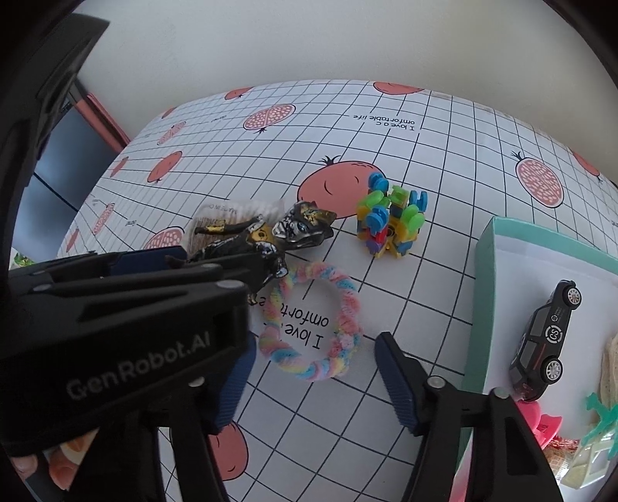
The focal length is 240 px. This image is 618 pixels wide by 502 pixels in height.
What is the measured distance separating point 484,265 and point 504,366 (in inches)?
2.40

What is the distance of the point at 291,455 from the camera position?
10.8 cm

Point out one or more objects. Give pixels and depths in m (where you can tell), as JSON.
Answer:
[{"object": "black toy car", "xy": [541, 343]}, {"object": "teal box", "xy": [482, 293], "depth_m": 0.107}, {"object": "pastel braided ring", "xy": [313, 328]}]

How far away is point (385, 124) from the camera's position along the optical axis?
20.0 cm

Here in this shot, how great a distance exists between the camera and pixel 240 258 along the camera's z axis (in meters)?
0.110

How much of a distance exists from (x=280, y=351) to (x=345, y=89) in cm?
32.3

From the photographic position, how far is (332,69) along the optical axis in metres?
0.300

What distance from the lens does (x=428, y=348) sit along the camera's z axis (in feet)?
0.383

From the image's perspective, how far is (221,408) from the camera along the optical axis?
6.4 centimetres

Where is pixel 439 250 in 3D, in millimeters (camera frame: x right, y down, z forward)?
(81, -15, 138)

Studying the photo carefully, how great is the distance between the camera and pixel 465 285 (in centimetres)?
12.4

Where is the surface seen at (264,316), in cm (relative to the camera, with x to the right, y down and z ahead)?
(-3.0, 2.7, 14.3)

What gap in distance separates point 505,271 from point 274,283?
0.151 meters

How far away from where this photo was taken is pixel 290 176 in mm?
196

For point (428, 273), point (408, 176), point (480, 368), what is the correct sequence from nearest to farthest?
1. point (480, 368)
2. point (428, 273)
3. point (408, 176)

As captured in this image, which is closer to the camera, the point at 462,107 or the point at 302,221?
the point at 302,221

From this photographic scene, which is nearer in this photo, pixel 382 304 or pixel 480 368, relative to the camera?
pixel 480 368
